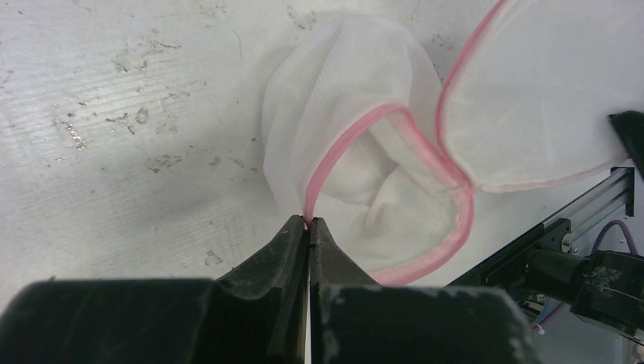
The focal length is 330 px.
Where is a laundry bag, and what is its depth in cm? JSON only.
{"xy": [387, 145], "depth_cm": 22.6}
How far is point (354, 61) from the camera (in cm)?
21.5
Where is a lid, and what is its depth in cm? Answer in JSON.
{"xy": [546, 73], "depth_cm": 21.2}
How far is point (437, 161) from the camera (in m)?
0.230
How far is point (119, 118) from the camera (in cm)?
20.7
